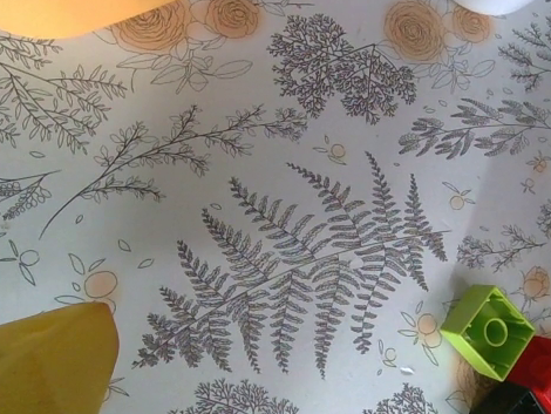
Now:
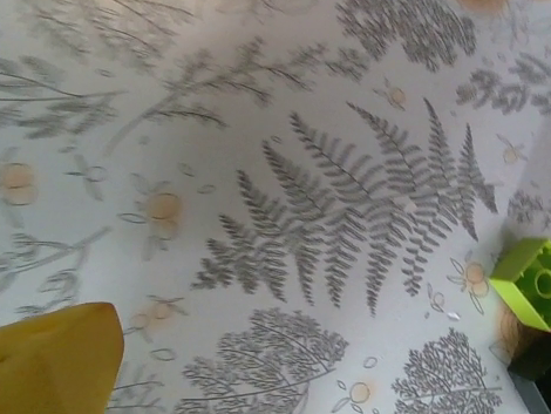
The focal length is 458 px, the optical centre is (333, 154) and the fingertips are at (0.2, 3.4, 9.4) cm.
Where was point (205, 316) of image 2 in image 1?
[148, 394]
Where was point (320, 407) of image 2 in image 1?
out of view
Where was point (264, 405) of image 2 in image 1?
out of view
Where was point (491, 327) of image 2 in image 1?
[447, 378]
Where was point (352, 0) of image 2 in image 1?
[287, 60]
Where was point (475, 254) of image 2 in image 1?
[426, 305]
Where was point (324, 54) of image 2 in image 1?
[261, 116]
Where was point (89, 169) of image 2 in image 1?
[22, 253]
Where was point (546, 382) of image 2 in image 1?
out of view
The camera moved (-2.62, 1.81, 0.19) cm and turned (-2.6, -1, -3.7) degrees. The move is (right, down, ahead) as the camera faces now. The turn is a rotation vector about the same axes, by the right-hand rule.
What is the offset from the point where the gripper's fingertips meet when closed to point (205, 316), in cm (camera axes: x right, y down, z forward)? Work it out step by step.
In image 1: (148, 394)
Lens distortion: small
With the camera's turn undone = (148, 394) rotated by (2.6, 1, 3.7) degrees = (147, 355)
Shift in x = 147 - 205 = -58 px
Pixels from centre = 147 - 333 = -186 px
Depth = (focal length * move right - pixels from centre * move ahead) / shift = (458 * (-2.62) - (-186) * 0.19) / (-58) = (-1199.96 - (-35.34)) / (-58) = -1164.62 / (-58) = 20.1 cm
Right of the camera = (x - centre x) * depth / focal length = (205 - 333) * 20.1 / 458 = -5.6 cm
Down from the camera = (y - centre y) * depth / focal length = (316 - 154) * 20.1 / 458 = 7.1 cm
Offset = (right, down, depth) - fingertips = (-5.6, 7.1, 20.1) - (0.2, 3.4, 9.4) = (-5.8, 3.7, 10.7) cm
If I closed now, would that point be between the fingertips? no
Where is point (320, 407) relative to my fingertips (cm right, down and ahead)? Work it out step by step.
In image 1: out of view, so can't triangulate
Estimated depth ~ 20.1 cm
Right of the camera = (x - centre x) * depth / focal length = (320 - 333) * 20.1 / 458 = -0.6 cm
Down from the camera = (y - centre y) * depth / focal length = (407 - 154) * 20.1 / 458 = 11.1 cm
Offset = (right, down, depth) - fingertips = (-0.6, 11.1, 20.1) - (0.2, 3.4, 9.4) = (-0.8, 7.7, 10.7) cm
If I closed now, would that point be between the fingertips? no
